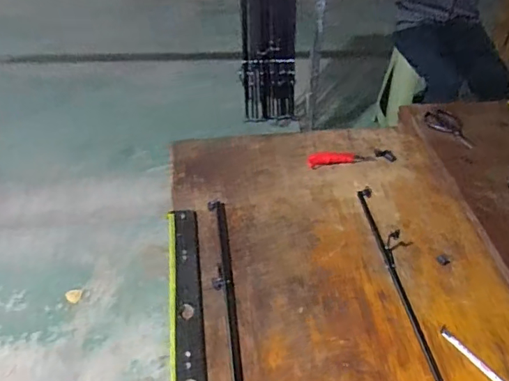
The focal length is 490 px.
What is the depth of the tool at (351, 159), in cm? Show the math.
Edges: (307, 161), (393, 154)
True size across the line of sight ≈ 21.1 cm
Apparent size = √((393 - 307)² + (161 - 154)²) = 86 px
Depth = focal length · true size / apparent size = 490 · 21.1 / 86 = 120.2 cm
